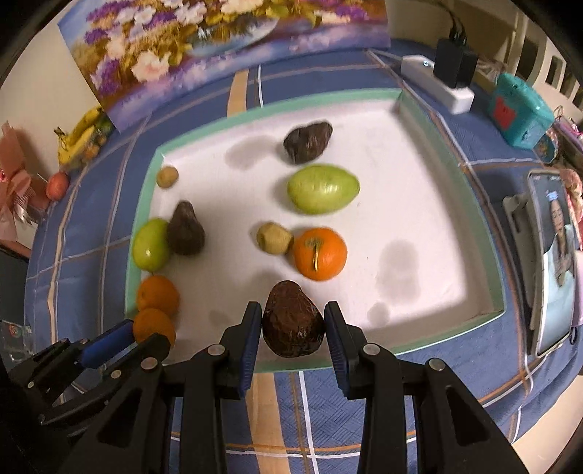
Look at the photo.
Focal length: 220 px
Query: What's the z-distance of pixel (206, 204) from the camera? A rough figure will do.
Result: 201 mm
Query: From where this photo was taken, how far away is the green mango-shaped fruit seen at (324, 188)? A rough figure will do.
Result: 144 mm
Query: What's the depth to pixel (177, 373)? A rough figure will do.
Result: 68 mm
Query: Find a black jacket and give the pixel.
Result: not in the image
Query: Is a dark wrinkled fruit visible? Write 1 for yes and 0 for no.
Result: 1
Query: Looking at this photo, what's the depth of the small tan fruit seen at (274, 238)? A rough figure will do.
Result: 151 mm
